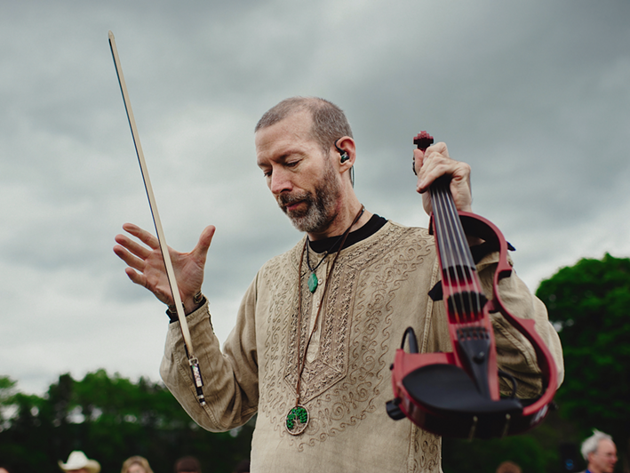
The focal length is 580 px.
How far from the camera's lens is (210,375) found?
2729 mm

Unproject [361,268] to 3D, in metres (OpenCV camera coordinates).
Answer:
(0.21, 0.15, 2.69)

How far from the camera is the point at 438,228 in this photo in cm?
176

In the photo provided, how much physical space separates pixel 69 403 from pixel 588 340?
36876 mm

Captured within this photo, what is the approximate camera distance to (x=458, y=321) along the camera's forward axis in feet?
4.81

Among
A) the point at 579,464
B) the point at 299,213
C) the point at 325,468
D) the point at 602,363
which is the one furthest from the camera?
the point at 602,363

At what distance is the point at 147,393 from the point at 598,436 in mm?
44302

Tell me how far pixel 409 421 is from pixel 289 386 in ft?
1.85

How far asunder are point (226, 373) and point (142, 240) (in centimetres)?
76

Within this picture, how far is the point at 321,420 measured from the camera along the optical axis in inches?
91.7

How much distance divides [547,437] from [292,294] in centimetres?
4747

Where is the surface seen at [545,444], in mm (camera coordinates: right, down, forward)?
(17344, 15641, 44093)

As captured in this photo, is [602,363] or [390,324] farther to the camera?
[602,363]

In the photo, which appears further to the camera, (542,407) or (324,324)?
(324,324)

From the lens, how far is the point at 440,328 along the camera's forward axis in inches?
93.8

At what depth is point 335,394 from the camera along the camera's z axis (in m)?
2.38

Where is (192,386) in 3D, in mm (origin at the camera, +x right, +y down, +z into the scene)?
(-574, 701, 2706)

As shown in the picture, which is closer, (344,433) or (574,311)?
(344,433)

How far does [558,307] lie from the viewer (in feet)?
86.9

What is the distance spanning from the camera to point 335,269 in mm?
2750

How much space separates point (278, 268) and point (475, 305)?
5.72 ft

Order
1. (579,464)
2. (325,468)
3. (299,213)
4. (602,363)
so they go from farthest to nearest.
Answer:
(602,363), (579,464), (299,213), (325,468)

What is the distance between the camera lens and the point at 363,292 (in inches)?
102
